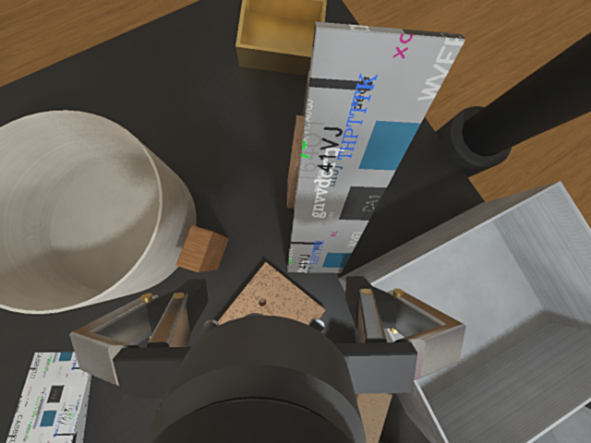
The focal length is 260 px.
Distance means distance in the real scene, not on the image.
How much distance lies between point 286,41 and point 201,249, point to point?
32.2 cm
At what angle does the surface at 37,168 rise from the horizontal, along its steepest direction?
89°
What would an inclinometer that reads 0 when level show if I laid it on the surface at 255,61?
90°
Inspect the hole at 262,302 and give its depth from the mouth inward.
0.8 cm
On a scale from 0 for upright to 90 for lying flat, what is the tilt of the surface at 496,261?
90°
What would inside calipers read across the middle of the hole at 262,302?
0.9 cm
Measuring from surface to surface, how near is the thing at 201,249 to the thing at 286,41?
23.8 cm
